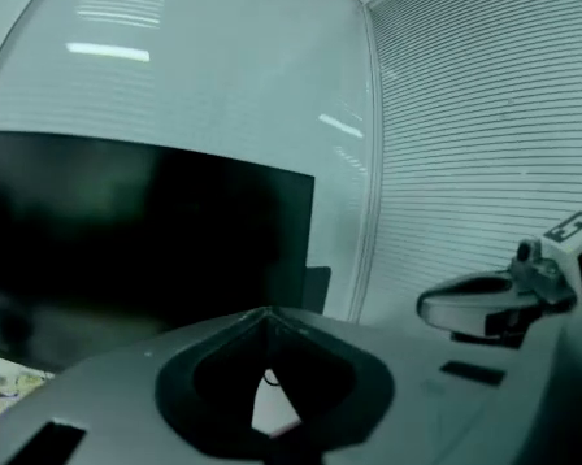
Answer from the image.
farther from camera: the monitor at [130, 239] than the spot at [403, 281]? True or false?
False

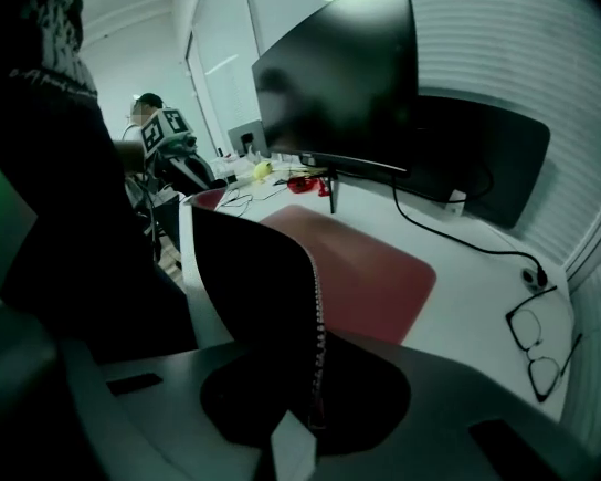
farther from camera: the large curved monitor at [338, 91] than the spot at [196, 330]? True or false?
True

